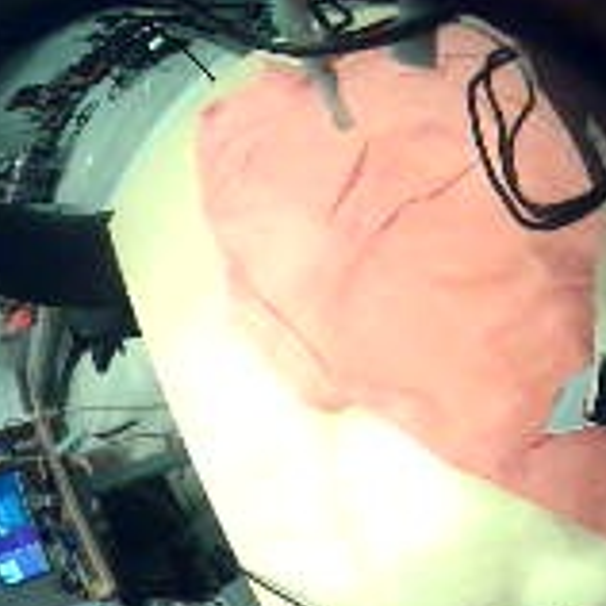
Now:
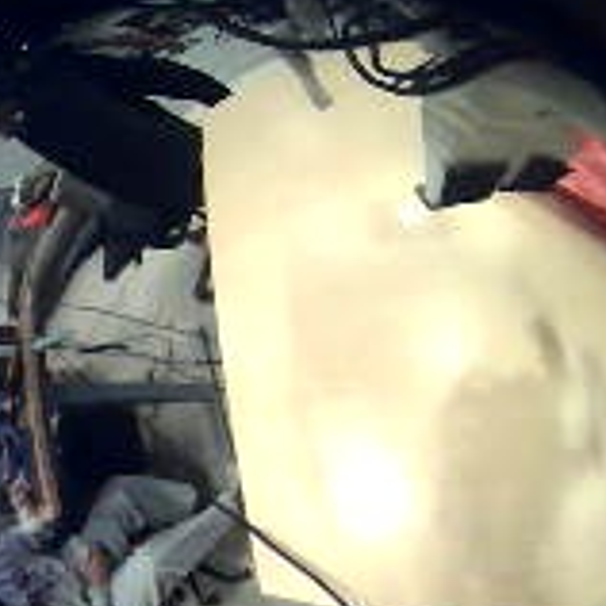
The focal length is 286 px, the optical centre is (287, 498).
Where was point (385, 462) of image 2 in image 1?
[315, 514]
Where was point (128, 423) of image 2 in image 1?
[161, 489]
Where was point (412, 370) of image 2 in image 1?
[309, 440]
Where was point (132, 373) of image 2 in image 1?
[151, 448]
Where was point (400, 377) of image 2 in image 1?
[303, 448]
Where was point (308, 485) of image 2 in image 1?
[273, 540]
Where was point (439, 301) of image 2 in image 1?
[310, 376]
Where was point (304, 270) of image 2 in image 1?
[216, 376]
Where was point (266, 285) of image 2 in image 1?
[197, 393]
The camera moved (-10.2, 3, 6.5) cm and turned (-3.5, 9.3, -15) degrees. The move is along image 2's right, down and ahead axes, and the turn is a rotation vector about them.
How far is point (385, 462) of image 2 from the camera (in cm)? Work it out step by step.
Same point in image 1: (315, 514)
Lens distortion: small
Corrected for the turn = (315, 514) rotated by (3.5, -9.3, 15) degrees = (266, 497)
Parallax in x = 266 − 385 = -119 px
Pixels from centre = 266 − 287 = -21 px
Depth = (focal length × move right − pixels from centre × move ahead) / parallax = (286 × (-10.2) − (-21) × 6.5) / (-119) = (-2917.2 − (-136.5)) / (-119) = -2780.7 / (-119) = 23.4 cm
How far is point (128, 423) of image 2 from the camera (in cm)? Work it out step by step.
Same point in image 1: (161, 489)
Lens distortion: too large to triangulate
Estimated depth ≈ 174.1 cm
